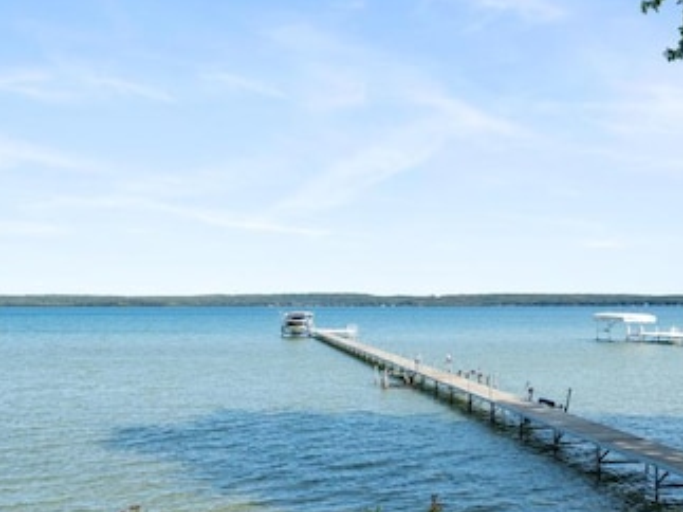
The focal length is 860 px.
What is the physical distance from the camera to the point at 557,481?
1123 inches

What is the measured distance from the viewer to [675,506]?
83.0 feet

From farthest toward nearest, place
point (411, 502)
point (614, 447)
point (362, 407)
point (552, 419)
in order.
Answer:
point (362, 407), point (552, 419), point (614, 447), point (411, 502)

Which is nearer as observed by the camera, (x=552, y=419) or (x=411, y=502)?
(x=411, y=502)

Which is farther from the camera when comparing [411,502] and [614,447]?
[614,447]

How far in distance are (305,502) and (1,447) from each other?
1481 cm

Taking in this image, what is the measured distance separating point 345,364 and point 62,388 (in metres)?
26.2

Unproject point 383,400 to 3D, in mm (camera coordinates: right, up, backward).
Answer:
(2380, -8205, -48292)

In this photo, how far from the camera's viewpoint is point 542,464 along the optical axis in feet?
103

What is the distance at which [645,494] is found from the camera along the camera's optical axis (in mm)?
26988

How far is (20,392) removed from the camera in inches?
2025

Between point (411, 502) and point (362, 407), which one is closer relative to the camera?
point (411, 502)

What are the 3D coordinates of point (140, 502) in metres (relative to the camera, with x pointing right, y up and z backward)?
(-5.57, -6.84, -23.50)

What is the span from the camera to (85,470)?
27.8 m

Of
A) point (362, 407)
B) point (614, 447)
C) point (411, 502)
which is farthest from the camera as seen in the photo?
point (362, 407)

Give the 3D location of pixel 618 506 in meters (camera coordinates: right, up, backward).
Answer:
(8.13, -7.37, -25.05)

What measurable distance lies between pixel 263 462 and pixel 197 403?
17714 millimetres

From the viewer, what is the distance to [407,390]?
54710 millimetres

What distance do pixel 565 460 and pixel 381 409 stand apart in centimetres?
1357

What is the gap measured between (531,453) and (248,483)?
12761mm

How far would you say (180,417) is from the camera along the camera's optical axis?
133ft

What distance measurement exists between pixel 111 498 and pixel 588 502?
1400 centimetres

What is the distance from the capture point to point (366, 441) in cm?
3404
